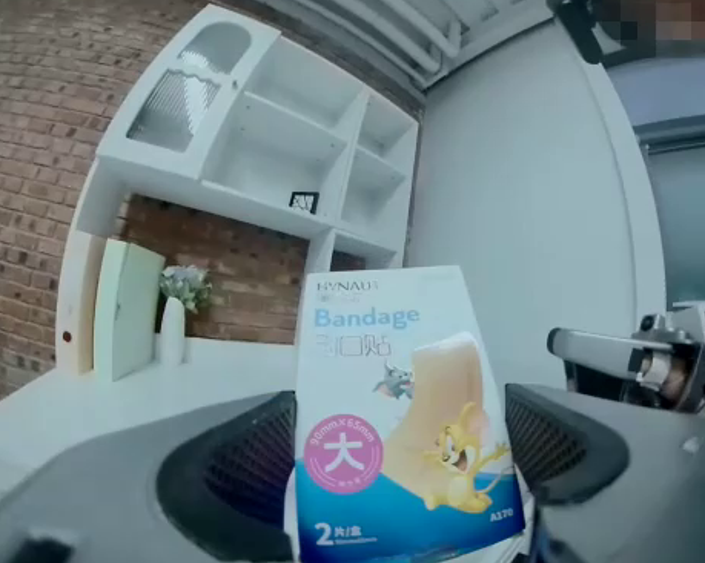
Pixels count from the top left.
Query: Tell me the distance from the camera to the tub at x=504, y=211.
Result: The camera can't see the tub from here.
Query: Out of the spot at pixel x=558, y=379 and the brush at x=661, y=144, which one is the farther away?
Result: I can't see the brush here.
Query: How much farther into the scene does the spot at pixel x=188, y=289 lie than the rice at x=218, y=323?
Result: I can't find the rice in this picture.
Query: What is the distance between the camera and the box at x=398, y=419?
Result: Approximately 7.6 cm.
